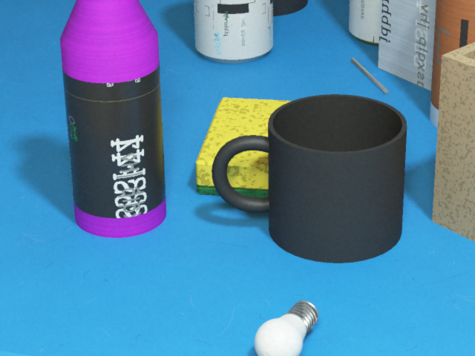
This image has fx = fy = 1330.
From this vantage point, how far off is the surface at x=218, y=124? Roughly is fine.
0.97 m

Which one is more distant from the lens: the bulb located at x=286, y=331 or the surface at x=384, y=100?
The surface at x=384, y=100

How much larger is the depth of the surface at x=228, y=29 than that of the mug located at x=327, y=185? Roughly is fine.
0.29 m

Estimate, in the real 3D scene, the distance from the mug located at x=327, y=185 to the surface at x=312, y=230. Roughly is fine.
0.03 m

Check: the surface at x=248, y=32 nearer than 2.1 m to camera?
Yes

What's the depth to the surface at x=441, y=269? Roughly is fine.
0.84 m

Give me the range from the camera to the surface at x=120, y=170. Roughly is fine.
0.85 m

